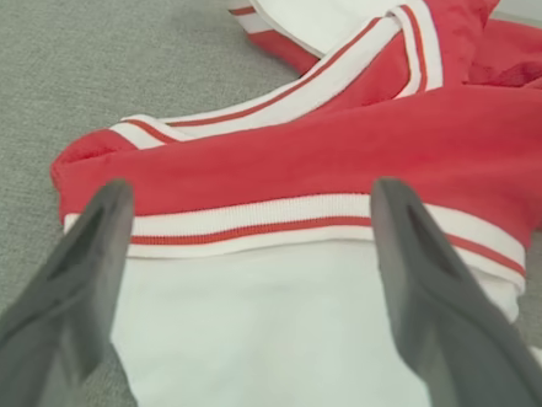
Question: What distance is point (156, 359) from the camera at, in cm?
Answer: 18.6 centimeters

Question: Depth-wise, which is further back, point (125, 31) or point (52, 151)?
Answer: point (125, 31)

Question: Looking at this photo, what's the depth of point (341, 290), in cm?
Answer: 21.2 centimeters

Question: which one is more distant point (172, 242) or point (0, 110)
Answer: point (0, 110)

